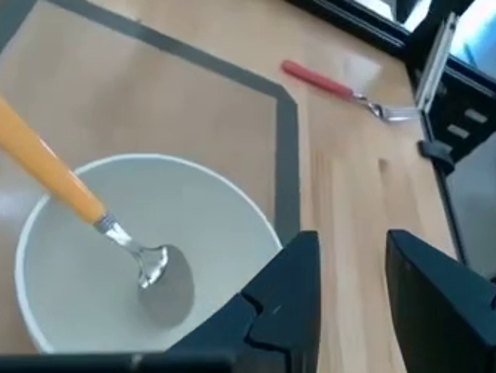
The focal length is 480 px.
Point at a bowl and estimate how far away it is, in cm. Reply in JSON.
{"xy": [177, 204], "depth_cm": 31.9}
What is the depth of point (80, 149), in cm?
36.3
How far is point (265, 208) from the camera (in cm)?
42.3
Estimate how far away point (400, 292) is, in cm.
9.4
